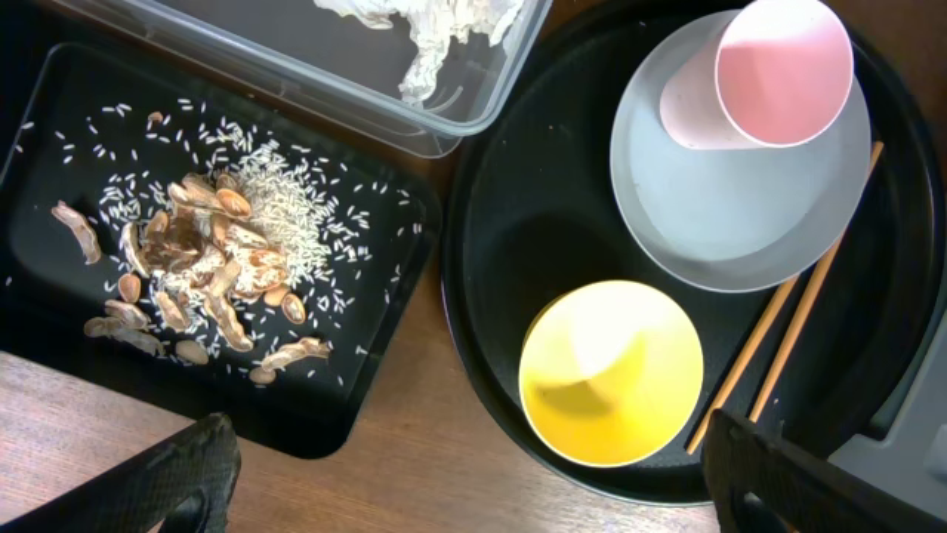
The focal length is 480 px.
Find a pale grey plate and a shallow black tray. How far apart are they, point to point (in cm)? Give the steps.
Pale grey plate: pixel (737, 213), depth ≈ 34.7 cm
Shallow black tray: pixel (293, 415), depth ≈ 32.4 cm
Offset across the image ≈ 34.2 cm
Depth offset = 34.7 − 32.4 = 2.3 cm
Distance = √(offset across the image² + depth offset²) = √(34.2² + 2.3²) = 34.3 cm
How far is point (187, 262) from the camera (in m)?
0.299
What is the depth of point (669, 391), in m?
0.320
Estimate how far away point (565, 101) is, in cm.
32.6
